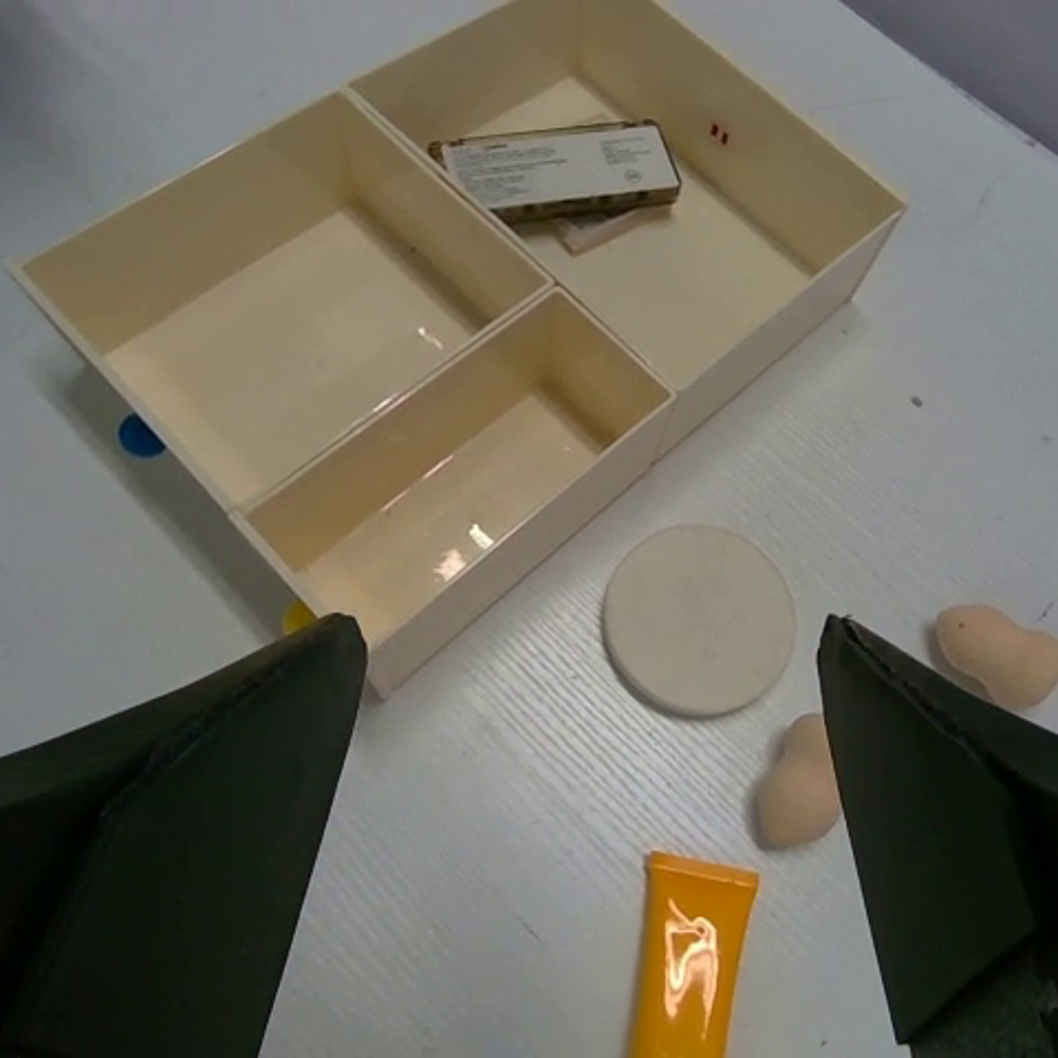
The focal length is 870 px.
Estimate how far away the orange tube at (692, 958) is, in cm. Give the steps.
Physical size ≈ 3.9 cm
Edges: (639, 954), (738, 962)
Apparent size = sqrt((738 - 639)^2 + (962 - 954)^2) = 99 px
Depth = focal length * physical size / apparent size = 870 * 3.9 / 99 = 34.3 cm
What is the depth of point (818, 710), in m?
0.393
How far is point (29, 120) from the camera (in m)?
0.459
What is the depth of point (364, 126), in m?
0.405
